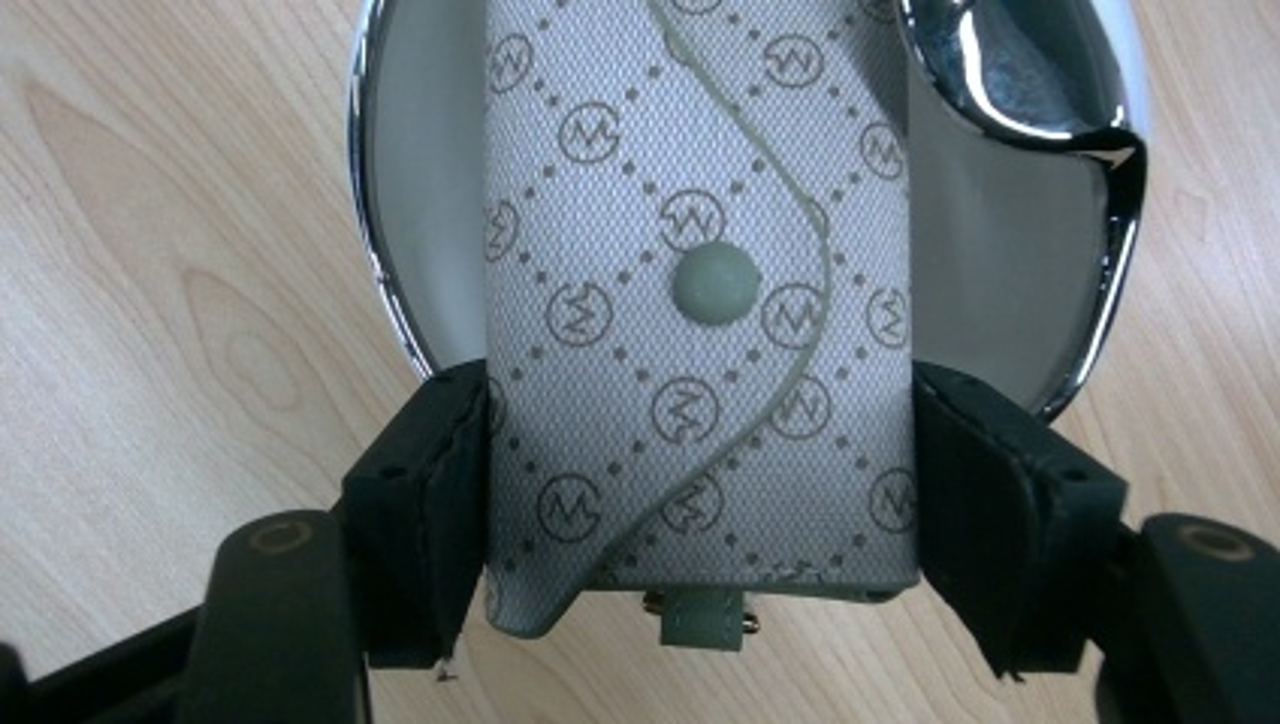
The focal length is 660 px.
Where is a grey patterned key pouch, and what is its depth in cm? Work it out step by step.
Location: (695, 161)
Edge pixels: (491, 325), (907, 321)
Size in the image = √((907 - 491)² + (325 - 321)²) = 416 px
True size ≈ 5.3 cm
Distance = focal length × true size / size in the image = 660 × 5.3 / 416 = 8.4 cm
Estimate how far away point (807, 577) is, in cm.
8.2
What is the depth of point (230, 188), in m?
0.173
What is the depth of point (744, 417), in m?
0.080
